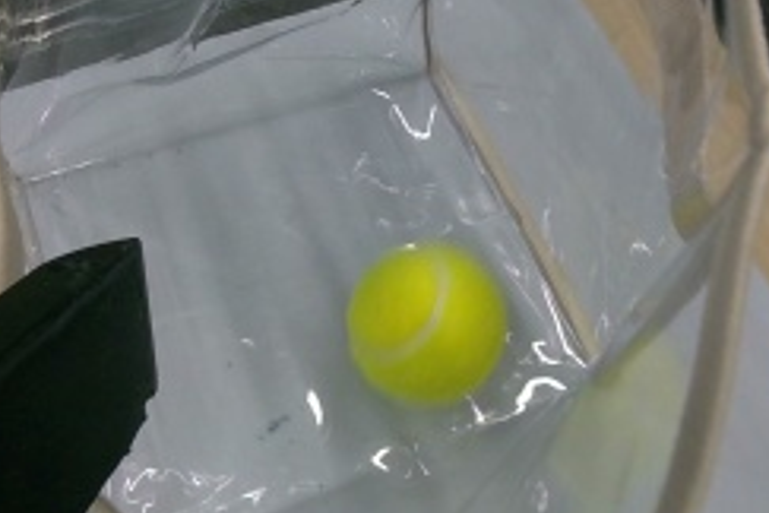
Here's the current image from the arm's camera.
Operator: Does the tennis ball measure under 57 millimeters across? Return a boolean.
Robot: false
Operator: Ignoring left and right, is the bag seen at (x=428, y=49) up or down from the tennis ball in the picture?
Robot: up
